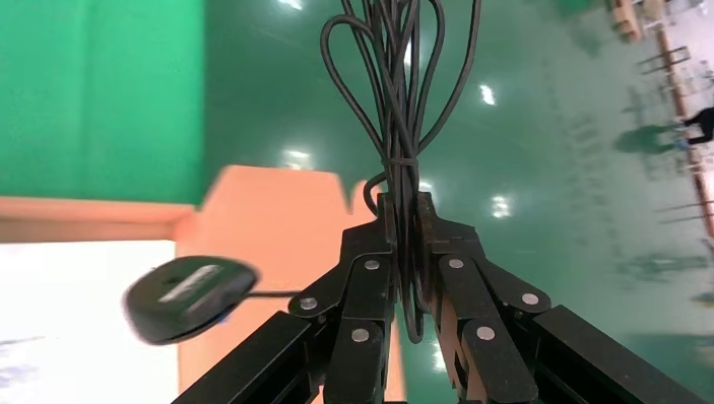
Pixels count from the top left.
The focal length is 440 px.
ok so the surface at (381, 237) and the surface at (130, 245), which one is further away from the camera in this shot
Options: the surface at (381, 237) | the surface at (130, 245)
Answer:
the surface at (130, 245)
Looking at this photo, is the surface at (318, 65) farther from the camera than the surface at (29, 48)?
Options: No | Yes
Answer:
Yes
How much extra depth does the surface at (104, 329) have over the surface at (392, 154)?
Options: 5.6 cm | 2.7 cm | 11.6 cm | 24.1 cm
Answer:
24.1 cm
